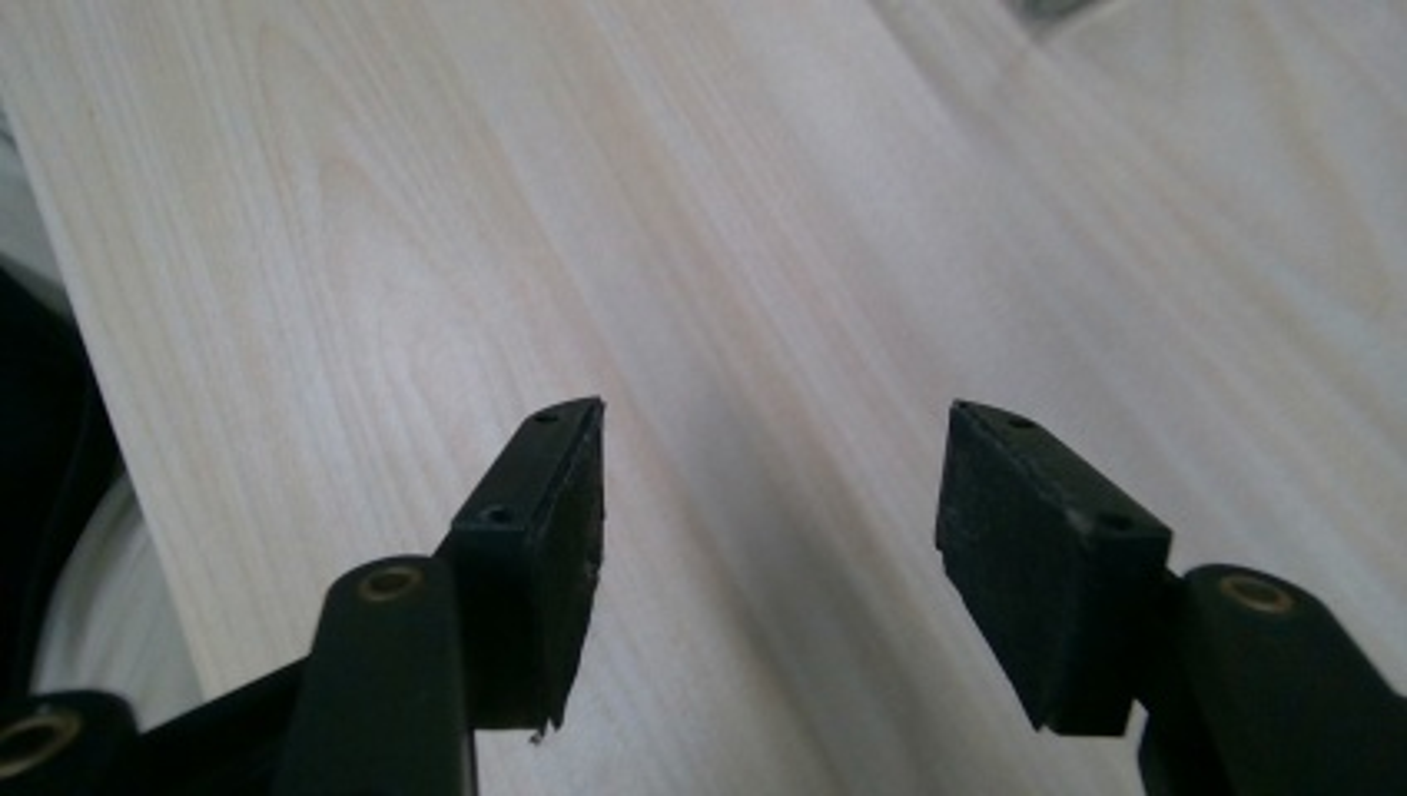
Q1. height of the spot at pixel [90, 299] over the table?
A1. ~0.0 centimeters

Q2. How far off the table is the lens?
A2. ~14.4 centimeters

